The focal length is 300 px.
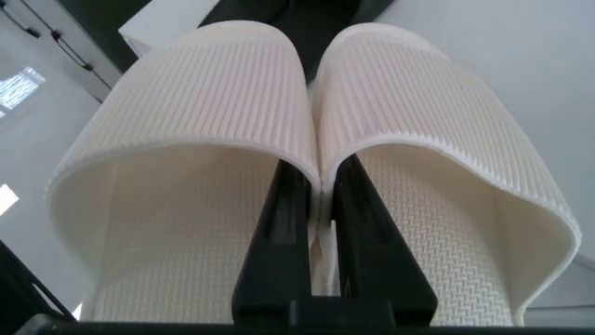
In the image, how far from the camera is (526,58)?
1.037ft

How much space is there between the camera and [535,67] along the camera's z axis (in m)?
0.311

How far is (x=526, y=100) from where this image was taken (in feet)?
1.016

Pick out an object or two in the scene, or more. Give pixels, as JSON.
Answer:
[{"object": "white slippers", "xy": [214, 120]}]
